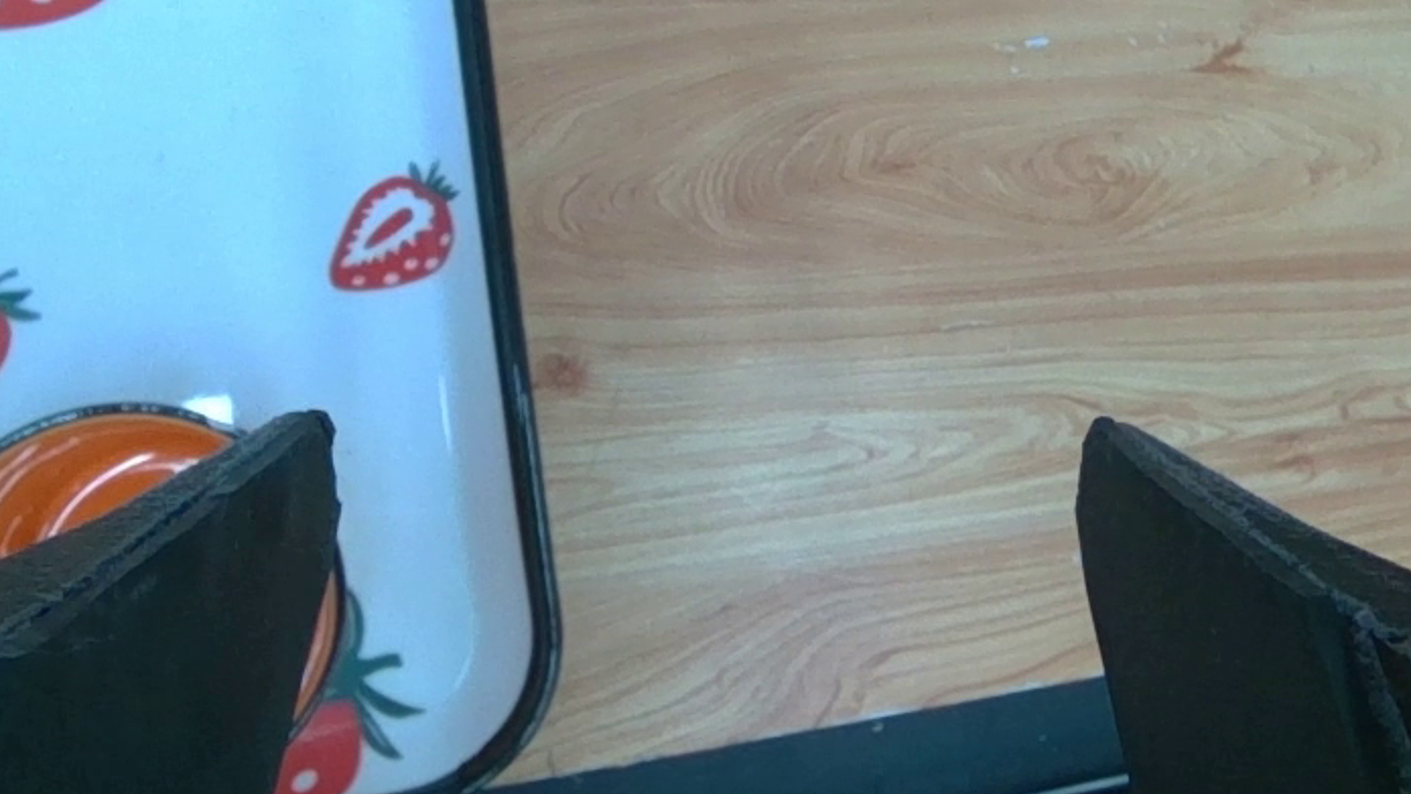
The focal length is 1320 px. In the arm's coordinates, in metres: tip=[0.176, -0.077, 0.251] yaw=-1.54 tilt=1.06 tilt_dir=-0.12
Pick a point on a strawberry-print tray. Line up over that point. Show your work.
Strawberry-print tray: at (57, 122)
Going straight down, the gripper lands at: (500, 478)
Error right in the picture ≈ -0.125 m
Error up in the picture ≈ 0.096 m
Picture right, in the arm's axes = (cos(yaw), sin(yaw)) = (cos(-1.54), sin(-1.54)) = (0.031, -1.000)
Picture up, in the arm's axes = (-sin(yaw), cos(yaw)) = (1.000, 0.031)
Move = error right × picture right + error up × picture up = -0.125 × (0.031, -1.000) + 0.096 × (1.000, 0.031) = (0.092, 0.128) m
Goal = tip + move = (0.176, -0.077) + (0.092, 0.128) = (0.268, 0.051) m
Distance to move = √(0.092² + 0.128²) = 0.158 m
Lined up already (within 0.02 m)? 0.158 ≥ 0.02, so no
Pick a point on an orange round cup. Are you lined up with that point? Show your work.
Orange round cup: at (102, 451)
Going straight down, the gripper lands at: (500, 478)
Error right in the picture ≈ -0.091 m
Error up in the picture ≈ 0.003 m
Picture right, in the arm's axes = (cos(yaw), sin(yaw)) = (cos(-1.54), sin(-1.54)) = (0.031, -1.000)
Picture up, in the arm's axes = (-sin(yaw), cos(yaw)) = (1.000, 0.031)
Move = error right × picture right + error up × picture up = -0.091 × (0.031, -1.000) + 0.003 × (1.000, 0.031) = (0.000, 0.091) m
Goal = tip + move = (0.176, -0.077) + (0.000, 0.091) = (0.176, 0.014) m
Distance to move = √(0.000² + 0.091²) = 0.091 m
Lined up (within 0.02 m)? 0.091 ≥ 0.02, so no
